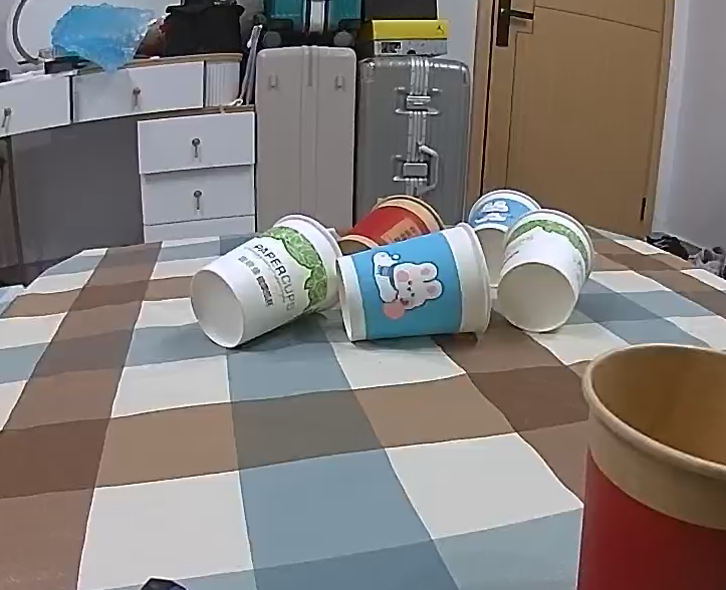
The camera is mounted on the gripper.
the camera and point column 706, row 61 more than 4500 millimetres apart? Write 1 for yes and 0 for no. 0
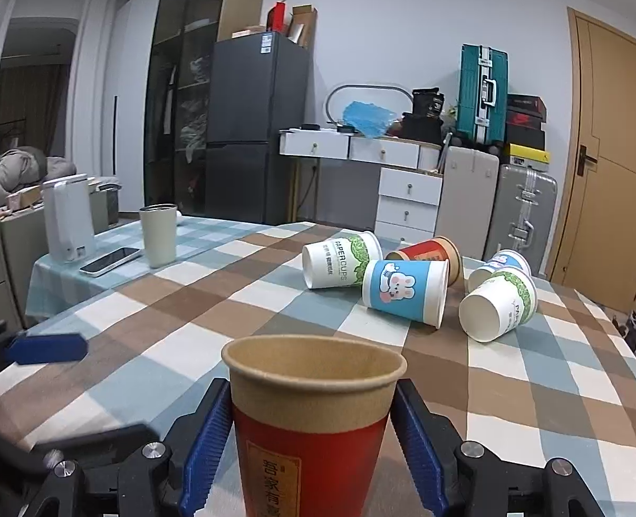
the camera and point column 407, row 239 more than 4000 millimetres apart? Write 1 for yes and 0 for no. 0
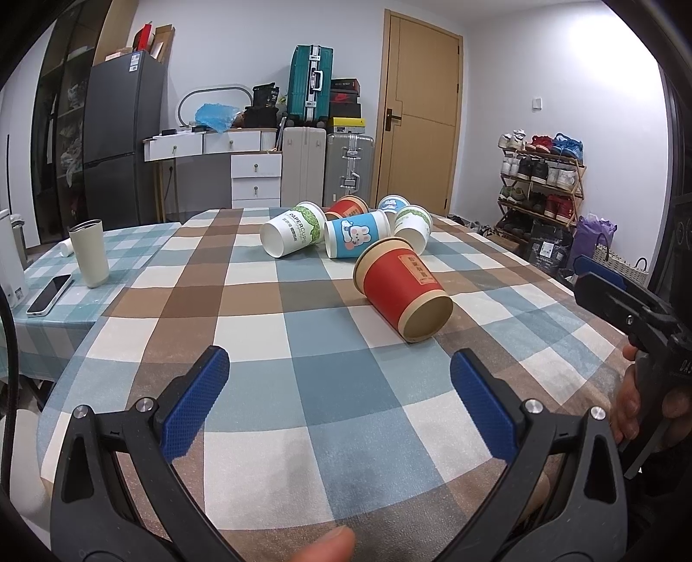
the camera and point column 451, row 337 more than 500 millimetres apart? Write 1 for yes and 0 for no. 0
